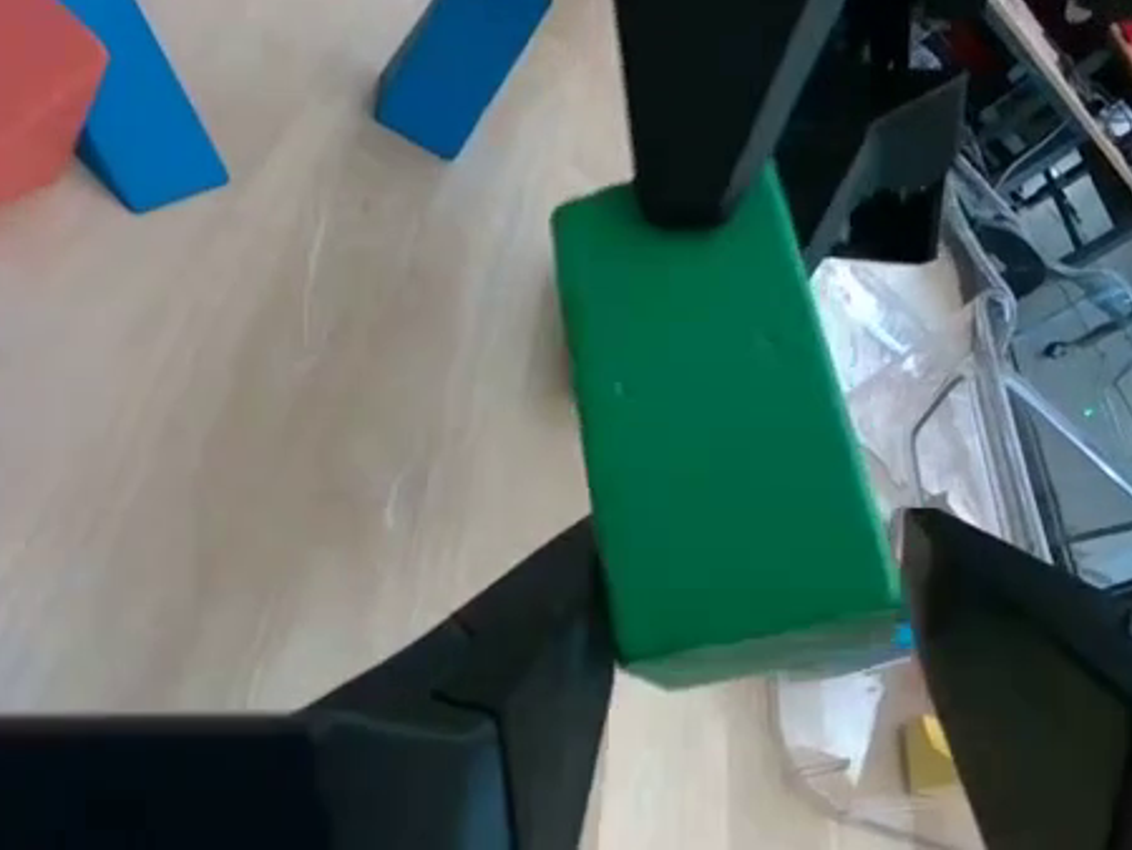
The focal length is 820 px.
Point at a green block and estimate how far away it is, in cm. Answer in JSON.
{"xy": [733, 509], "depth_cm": 8.4}
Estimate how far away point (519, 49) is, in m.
0.265
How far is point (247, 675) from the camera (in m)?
0.166
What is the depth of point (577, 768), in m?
0.085
